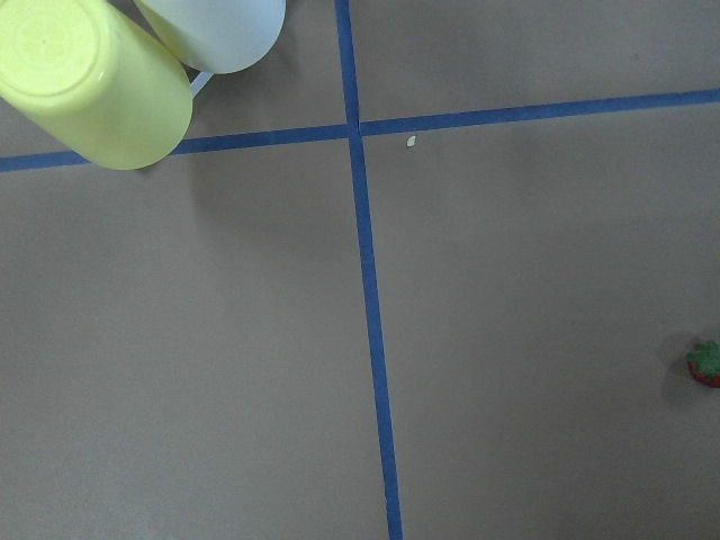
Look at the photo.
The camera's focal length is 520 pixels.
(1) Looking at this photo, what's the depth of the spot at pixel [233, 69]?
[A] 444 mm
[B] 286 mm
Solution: B
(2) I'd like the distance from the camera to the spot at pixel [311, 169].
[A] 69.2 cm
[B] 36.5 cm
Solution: B
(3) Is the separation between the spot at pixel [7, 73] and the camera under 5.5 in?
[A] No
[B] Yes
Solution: A
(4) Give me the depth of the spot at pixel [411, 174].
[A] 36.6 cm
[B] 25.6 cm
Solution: A
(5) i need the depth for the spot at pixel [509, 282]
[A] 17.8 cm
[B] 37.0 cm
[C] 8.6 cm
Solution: B
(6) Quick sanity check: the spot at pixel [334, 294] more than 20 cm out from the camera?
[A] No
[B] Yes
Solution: B
